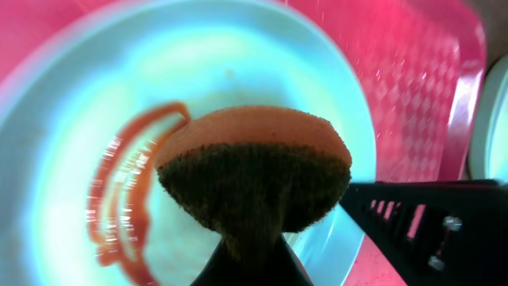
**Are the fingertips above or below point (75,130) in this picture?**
In the picture, the fingertips are below point (75,130).

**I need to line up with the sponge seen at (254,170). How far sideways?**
Roughly 0.1 centimetres to the right.

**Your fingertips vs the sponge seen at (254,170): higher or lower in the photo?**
The fingertips are lower in the photo.

